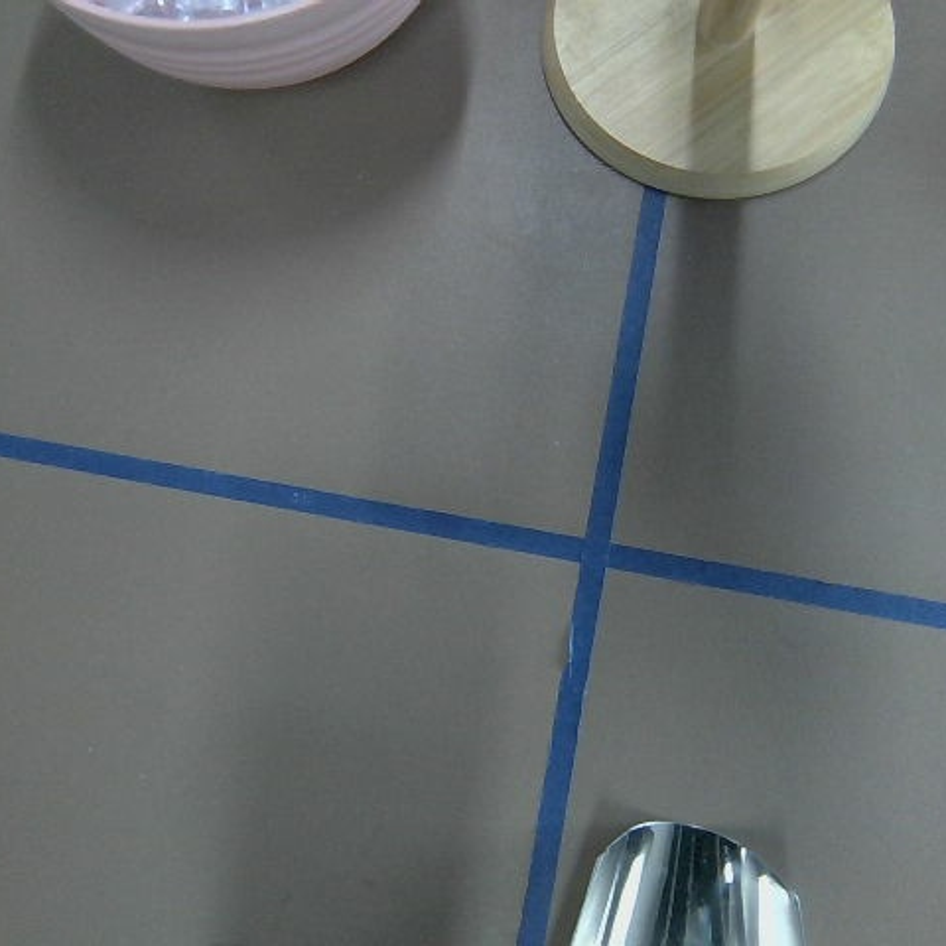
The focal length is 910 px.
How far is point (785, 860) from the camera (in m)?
0.344
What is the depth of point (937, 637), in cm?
35.7
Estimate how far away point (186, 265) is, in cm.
40.0
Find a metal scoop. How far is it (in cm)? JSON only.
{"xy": [673, 885], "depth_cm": 33.2}
